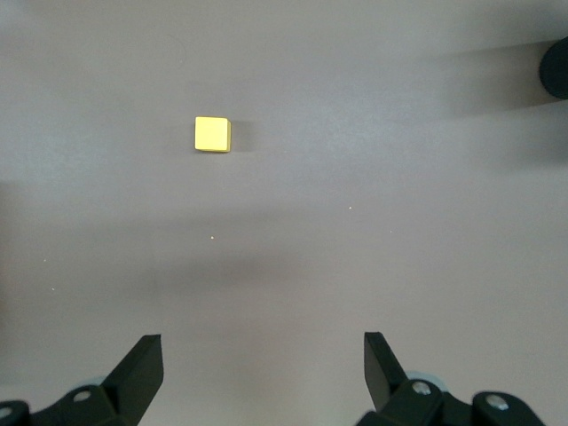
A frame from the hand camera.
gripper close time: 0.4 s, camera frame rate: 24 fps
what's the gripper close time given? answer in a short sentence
the gripper close time is 0.4 s.

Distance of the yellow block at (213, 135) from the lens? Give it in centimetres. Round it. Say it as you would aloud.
Fifty-three centimetres

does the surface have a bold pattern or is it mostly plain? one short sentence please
it's mostly plain, with soft shadows and a few tiny pale specks.

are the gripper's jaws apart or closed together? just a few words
open, spread apart

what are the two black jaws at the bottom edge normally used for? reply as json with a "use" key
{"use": "gripping and picking up objects"}

